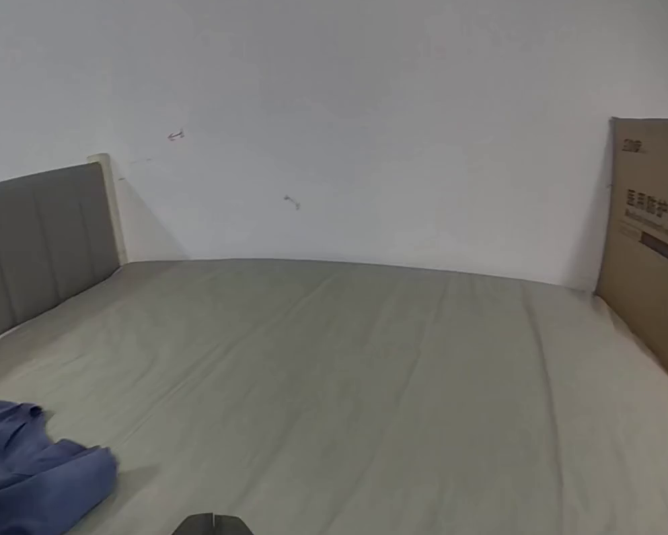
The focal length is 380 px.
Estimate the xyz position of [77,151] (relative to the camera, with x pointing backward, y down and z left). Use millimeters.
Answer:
(-1079, -449, 822)

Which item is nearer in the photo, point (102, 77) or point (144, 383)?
point (144, 383)

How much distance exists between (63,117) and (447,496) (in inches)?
57.12

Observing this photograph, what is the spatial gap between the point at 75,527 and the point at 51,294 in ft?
2.551

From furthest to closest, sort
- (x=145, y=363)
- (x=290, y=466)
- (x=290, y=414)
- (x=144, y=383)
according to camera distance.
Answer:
(x=145, y=363)
(x=144, y=383)
(x=290, y=414)
(x=290, y=466)

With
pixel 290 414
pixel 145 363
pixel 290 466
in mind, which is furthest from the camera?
pixel 145 363

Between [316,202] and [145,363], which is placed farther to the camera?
[316,202]

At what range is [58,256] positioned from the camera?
0.832 m

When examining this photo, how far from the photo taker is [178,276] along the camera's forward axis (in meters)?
0.964

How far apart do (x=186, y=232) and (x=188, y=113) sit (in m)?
0.370

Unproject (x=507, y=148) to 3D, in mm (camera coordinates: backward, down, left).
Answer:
(-971, -328, -476)

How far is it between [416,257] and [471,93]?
0.472 m

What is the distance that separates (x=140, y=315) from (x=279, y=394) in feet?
1.355

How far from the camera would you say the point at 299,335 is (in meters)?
0.644

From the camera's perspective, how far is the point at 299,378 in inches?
20.30

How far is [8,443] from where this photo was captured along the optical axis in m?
0.310

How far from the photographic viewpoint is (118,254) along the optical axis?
1110 mm

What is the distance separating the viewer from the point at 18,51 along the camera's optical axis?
96.6 centimetres

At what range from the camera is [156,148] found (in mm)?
1065

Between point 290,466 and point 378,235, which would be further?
point 378,235

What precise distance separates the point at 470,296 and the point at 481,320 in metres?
0.131

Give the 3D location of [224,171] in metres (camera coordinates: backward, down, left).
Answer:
(-1.073, -0.287, 0.300)

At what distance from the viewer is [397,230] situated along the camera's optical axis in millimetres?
1065
